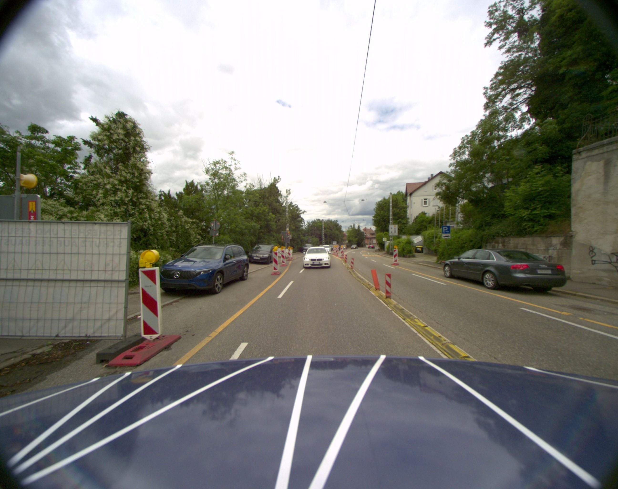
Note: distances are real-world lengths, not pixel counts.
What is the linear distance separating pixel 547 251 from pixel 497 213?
12.8ft

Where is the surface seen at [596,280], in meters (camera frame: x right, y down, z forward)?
(9.73, 1.15, 7.37)

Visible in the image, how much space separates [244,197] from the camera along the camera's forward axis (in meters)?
22.1

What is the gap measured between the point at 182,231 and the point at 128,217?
11.2 feet

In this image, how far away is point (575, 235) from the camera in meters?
7.99

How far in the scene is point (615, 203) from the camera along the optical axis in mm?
6878

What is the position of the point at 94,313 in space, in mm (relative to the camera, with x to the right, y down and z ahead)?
(-3242, 1002, 3264)

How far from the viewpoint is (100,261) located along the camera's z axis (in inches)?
129

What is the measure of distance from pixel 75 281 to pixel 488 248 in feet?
53.7

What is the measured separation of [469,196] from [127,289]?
1544 cm

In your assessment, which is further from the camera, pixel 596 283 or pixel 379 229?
pixel 379 229

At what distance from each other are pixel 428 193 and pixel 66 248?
61.6 m

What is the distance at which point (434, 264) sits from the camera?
17.0 meters

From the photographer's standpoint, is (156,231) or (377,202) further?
(377,202)

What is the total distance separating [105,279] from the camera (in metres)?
3.28

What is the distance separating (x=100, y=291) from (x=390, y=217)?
1997 inches

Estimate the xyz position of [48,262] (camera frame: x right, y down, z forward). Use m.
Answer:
(-3.95, 0.24, 3.28)

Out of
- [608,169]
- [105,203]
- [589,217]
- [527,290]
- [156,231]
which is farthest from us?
[156,231]

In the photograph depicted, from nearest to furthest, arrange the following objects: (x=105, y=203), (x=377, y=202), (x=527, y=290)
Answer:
1. (x=527, y=290)
2. (x=105, y=203)
3. (x=377, y=202)

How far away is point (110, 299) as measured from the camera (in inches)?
129

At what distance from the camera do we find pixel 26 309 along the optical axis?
10.7 ft

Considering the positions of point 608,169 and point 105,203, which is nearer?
point 608,169

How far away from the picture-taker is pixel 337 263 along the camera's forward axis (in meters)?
18.8
